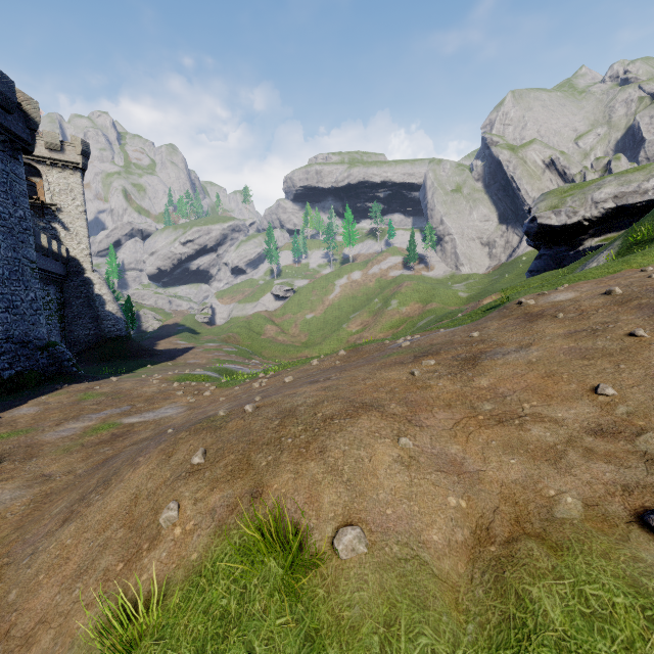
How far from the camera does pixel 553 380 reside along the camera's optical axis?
5090 mm

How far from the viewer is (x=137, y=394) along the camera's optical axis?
14.4 meters

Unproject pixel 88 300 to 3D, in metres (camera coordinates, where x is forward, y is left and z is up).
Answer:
(37.97, 27.71, 3.03)

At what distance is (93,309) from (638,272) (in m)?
46.2

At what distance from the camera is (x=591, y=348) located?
566 cm

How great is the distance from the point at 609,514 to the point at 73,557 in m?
5.91

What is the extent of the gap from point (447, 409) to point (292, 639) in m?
3.29

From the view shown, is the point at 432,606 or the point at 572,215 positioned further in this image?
the point at 572,215

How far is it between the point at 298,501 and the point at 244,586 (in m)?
0.84

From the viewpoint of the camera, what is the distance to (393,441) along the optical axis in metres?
4.04

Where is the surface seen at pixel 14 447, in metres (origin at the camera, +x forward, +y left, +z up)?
(9.66, 9.22, -3.55)

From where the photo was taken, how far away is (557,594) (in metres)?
2.52

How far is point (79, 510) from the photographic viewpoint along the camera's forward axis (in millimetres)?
4875

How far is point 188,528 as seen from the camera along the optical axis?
3602mm

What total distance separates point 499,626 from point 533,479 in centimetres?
150

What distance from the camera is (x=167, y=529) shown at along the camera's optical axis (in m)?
3.68

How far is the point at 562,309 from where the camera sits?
8.19 meters

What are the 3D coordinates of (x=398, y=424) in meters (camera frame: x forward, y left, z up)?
(4.42, -0.96, -1.32)

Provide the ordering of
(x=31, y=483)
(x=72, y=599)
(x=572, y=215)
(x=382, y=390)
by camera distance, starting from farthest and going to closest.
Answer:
1. (x=572, y=215)
2. (x=31, y=483)
3. (x=382, y=390)
4. (x=72, y=599)

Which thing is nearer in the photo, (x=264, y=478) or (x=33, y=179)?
(x=264, y=478)

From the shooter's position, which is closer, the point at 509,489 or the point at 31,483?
the point at 509,489

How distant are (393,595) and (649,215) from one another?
2262cm

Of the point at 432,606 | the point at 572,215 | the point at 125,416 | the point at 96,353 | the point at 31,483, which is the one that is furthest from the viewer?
the point at 96,353
